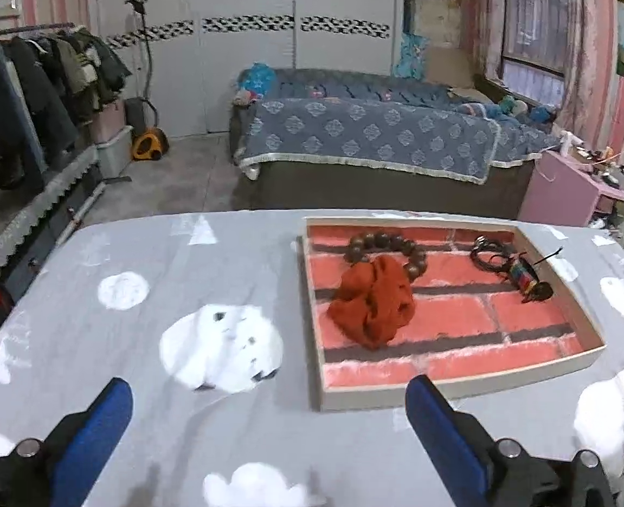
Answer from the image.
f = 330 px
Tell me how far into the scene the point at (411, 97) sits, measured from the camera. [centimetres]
Maybe 260.4cm.
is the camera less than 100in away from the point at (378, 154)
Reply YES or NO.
YES.
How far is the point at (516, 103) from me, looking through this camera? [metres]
2.427m or so.
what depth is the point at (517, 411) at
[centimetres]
That's 23.6cm.
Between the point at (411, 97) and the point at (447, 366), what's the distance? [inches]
Straight line: 112.3in.
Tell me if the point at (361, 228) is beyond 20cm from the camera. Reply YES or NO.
YES.
